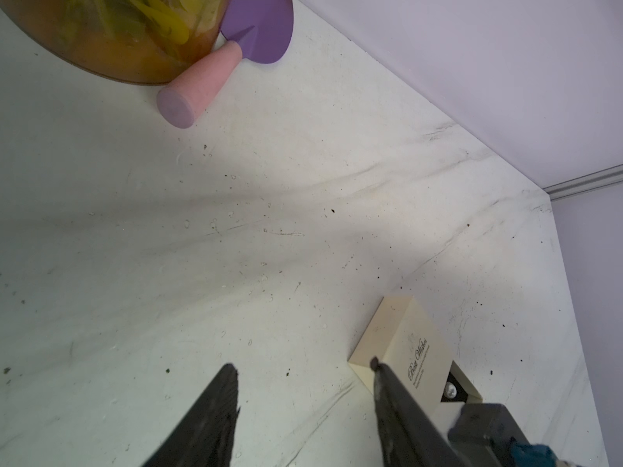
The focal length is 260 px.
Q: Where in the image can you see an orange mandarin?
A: I can't answer that: there isn't an orange mandarin in the photo.
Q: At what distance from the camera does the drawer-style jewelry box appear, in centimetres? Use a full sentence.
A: Along the camera's viewing axis, the drawer-style jewelry box is 23.2 centimetres out.
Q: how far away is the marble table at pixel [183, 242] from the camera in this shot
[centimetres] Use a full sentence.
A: The marble table at pixel [183, 242] appears at a camera distance of 18.6 centimetres.
